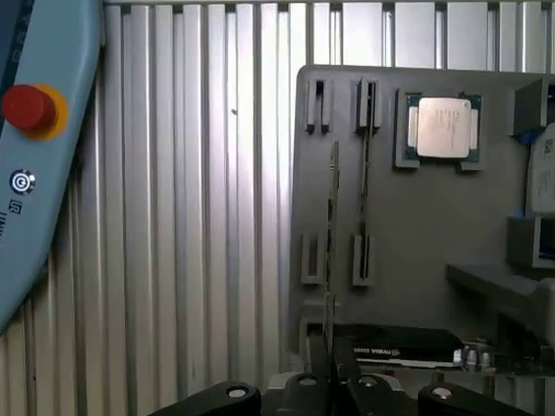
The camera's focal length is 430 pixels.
What's the depth of the point at (550,407) in this frame?
=> 31.8 centimeters
Work out how far the point at (297,332) is from the camera's viewpoint.
=> 32.7 centimeters
Compute the depth of the point at (221,195) in camera coordinates.
=> 33.3 centimeters
Find the depth of the point at (273,305).
=> 33.1 centimeters
Tell me the distance from the viewpoint to the point at (197,109).
=> 33.5 centimeters
From the viewpoint of this shot, is the point at (355,282) under 10 centimeters away?
=> no
So how far away from us is the point at (112,93) in this picture?
=> 33.8 centimeters
